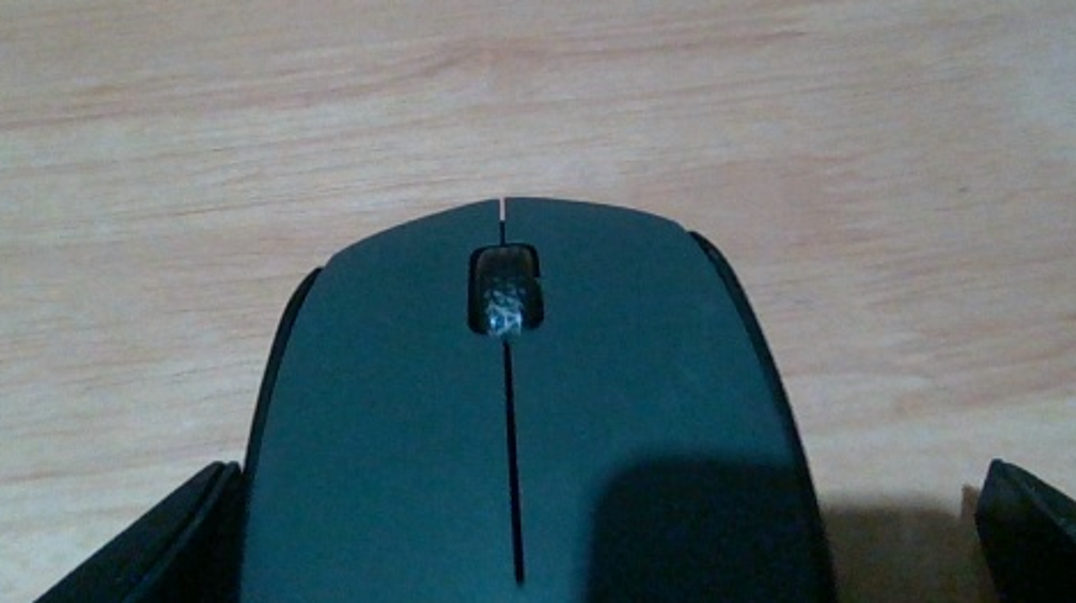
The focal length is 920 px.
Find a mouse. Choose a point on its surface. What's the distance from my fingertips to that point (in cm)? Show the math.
Where the fingertips would meet: pixel (588, 491), depth ≈ 10.0 cm
Mouse: pixel (535, 530), depth ≈ 8.2 cm
Ahead = object depth - fingertip depth = 8.2 - 10.0 = -1.8 cm
Right of the fingertips ≈ -0.6 cm
Down from the fingertips ≈ -0.1 cm
Total distance = sqrt(ahead^2 + right^2 + down^2) = sqrt((-1.8)^2 + (-0.6)^2 + (-0.1)^2) = 1.9 cm
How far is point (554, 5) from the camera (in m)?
0.160
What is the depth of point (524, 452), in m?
0.087
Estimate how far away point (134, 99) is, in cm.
15.6
